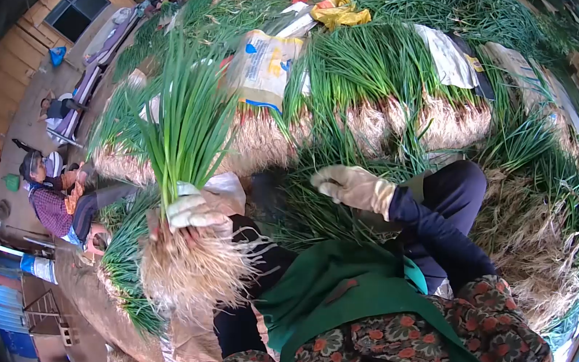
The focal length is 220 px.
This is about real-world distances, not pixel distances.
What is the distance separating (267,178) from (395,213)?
0.691m

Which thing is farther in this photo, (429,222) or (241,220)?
(241,220)

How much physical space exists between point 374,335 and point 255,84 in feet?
2.608

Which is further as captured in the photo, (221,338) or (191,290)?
(221,338)

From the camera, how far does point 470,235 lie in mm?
572

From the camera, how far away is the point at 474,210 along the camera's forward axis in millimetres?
351

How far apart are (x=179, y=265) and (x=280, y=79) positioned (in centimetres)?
75.4

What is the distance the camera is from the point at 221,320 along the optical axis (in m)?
0.329

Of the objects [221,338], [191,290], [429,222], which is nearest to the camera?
[191,290]

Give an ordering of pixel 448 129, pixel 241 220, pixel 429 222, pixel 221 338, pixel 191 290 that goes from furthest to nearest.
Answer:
1. pixel 448 129
2. pixel 241 220
3. pixel 221 338
4. pixel 429 222
5. pixel 191 290

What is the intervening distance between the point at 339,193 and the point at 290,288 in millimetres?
236

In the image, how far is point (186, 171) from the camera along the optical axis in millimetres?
328

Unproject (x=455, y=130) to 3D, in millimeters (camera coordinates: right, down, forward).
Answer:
(608, -183, 636)

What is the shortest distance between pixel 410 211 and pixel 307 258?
254 millimetres

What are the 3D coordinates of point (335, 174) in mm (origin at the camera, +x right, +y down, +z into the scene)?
(77, -12, 375)

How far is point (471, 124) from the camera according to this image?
61.8 cm

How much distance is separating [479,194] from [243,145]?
27.76 inches

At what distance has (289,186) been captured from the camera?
2.835 feet

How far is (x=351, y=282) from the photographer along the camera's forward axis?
12.07 inches

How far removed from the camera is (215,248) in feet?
0.888

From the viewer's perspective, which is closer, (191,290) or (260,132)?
(191,290)

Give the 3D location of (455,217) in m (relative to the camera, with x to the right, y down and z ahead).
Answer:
(0.335, 0.075, 0.355)

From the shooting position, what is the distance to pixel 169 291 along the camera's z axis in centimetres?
22.9
